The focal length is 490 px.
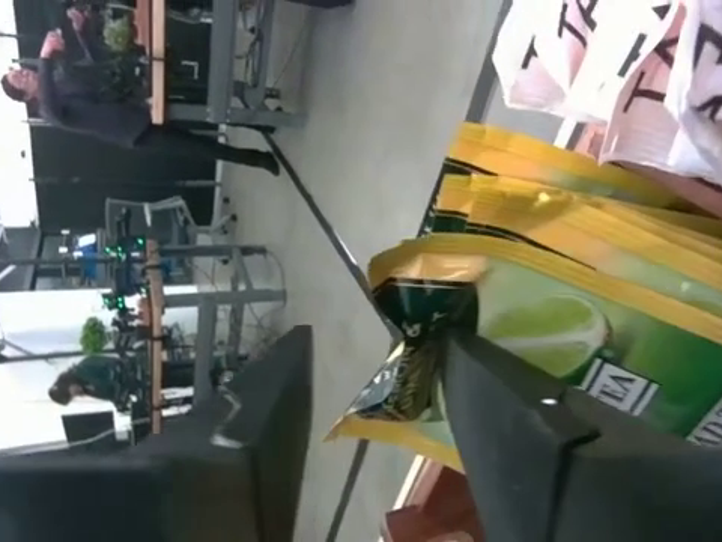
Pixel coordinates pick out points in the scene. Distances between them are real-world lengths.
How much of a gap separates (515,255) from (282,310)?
10.367 feet

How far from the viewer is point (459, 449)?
0.312 ft

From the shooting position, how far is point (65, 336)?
310.8 cm

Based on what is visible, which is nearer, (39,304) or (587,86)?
(587,86)

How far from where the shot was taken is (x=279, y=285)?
325.0 centimetres

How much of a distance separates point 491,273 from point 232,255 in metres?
3.47

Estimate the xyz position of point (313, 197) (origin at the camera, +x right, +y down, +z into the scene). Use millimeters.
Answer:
(-260, -395, 2654)

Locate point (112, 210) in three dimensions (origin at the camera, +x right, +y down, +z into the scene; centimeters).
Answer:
(-175.6, -43.0, 336.9)

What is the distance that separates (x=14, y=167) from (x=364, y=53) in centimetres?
329.5

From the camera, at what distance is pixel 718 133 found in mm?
72

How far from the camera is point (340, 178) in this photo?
7.715 ft

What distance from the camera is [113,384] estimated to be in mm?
3001

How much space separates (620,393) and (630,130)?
0.05 meters

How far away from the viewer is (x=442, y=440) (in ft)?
0.37

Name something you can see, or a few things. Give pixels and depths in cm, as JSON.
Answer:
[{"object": "green-yellow tea sachet", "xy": [567, 362], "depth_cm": 10.3}]

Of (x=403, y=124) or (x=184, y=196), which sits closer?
(x=403, y=124)

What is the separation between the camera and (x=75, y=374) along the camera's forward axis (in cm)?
308.2

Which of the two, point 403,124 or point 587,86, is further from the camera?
point 403,124
